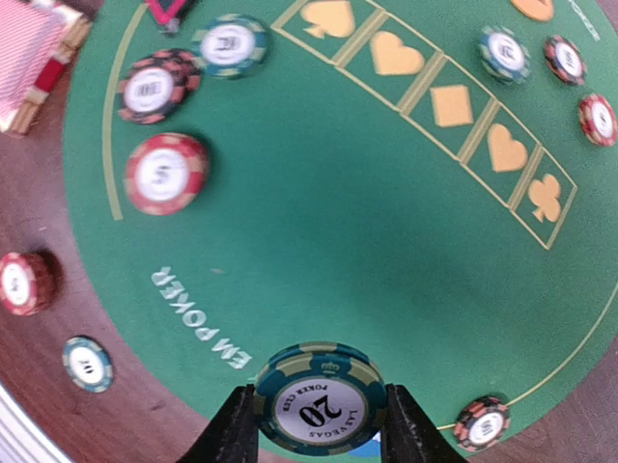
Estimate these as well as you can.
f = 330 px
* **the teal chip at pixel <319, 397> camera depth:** 8 centimetres.
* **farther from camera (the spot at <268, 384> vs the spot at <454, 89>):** The spot at <454, 89>.
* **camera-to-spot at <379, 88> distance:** 17 centimetres.
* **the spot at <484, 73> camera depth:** 18 centimetres.
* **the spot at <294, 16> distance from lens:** 17 centimetres.
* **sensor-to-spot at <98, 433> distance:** 17 centimetres.
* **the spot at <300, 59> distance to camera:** 17 centimetres.
